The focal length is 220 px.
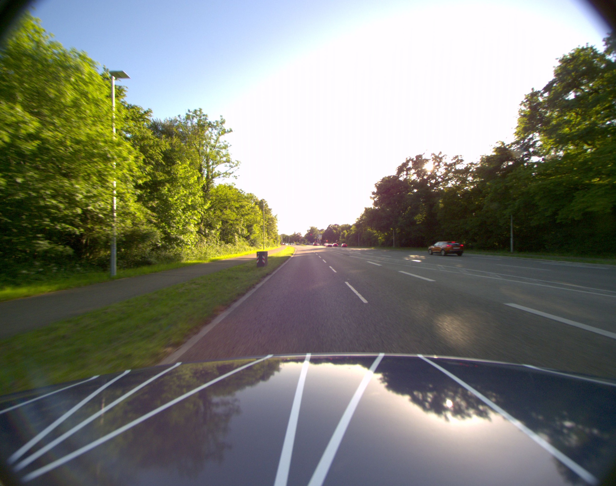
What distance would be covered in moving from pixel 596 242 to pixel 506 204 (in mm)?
8536

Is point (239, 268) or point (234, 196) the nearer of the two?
point (239, 268)

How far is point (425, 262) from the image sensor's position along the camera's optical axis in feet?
54.3

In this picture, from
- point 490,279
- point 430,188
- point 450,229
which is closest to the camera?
point 490,279

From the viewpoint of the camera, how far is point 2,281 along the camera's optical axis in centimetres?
660

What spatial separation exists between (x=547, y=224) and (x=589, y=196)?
800 cm

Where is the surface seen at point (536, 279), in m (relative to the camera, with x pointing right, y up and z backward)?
(9.43, -1.40, -8.95)

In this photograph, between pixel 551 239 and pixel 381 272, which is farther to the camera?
pixel 551 239

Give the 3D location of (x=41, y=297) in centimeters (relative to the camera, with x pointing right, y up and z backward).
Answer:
(-790, -154, -639)

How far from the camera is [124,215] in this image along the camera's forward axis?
9.10 metres

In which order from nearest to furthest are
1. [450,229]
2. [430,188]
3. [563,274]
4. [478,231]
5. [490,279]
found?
[490,279] → [563,274] → [478,231] → [450,229] → [430,188]

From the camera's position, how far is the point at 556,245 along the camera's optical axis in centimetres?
1989

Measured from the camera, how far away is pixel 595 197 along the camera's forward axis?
13957 millimetres

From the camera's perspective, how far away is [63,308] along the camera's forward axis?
570 centimetres

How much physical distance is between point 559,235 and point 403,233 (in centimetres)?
3644

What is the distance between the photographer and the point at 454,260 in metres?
17.9

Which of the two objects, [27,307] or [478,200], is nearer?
[27,307]

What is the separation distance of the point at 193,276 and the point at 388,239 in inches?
2309

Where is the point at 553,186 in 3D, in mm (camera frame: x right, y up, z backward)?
(18140, 4389, -16089)

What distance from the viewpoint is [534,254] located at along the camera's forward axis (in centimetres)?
2130

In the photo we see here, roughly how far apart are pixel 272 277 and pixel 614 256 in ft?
78.7

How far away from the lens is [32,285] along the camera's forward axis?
7.11 metres

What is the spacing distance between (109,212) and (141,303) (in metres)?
5.17
